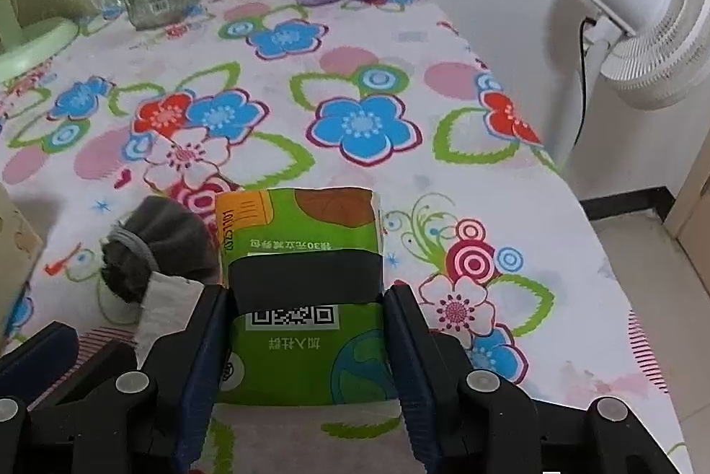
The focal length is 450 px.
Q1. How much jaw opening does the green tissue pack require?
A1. 3.8 cm

